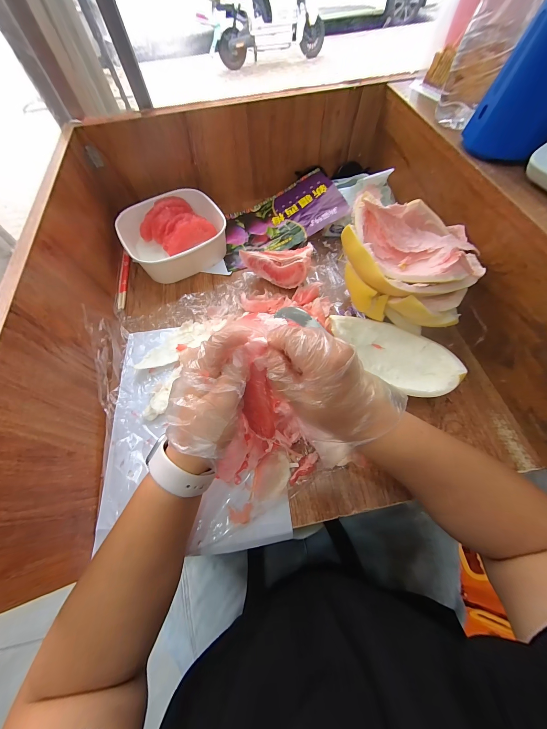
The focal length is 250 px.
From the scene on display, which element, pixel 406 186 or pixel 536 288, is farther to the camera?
pixel 406 186

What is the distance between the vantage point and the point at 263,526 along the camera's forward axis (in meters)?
0.273

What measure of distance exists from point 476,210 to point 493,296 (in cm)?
10.5

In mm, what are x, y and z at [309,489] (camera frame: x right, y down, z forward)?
(40, 141, 287)

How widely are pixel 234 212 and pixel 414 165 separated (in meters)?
0.319

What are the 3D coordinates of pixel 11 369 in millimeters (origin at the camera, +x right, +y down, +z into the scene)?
(-226, 4, 220)

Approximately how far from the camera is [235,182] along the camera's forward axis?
498 mm

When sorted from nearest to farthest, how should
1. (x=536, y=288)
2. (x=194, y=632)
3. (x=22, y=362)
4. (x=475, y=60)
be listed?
(x=22, y=362)
(x=536, y=288)
(x=475, y=60)
(x=194, y=632)

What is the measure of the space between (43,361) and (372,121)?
24.61 inches

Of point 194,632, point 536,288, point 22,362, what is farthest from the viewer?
point 194,632

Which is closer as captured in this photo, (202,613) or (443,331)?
(443,331)

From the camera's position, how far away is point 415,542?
18.71 inches

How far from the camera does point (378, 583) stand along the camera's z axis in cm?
40.6

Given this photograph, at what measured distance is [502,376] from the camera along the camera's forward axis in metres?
0.314

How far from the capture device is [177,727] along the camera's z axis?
7.26 inches

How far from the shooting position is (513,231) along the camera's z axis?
0.269 metres

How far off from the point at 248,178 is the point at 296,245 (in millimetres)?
189

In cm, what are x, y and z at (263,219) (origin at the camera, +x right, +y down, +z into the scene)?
(-1.9, -27.7, 48.8)

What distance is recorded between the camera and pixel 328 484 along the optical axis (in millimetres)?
289

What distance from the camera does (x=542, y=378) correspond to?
0.272 metres

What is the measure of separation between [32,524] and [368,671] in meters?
0.284

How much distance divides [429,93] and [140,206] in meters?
0.498
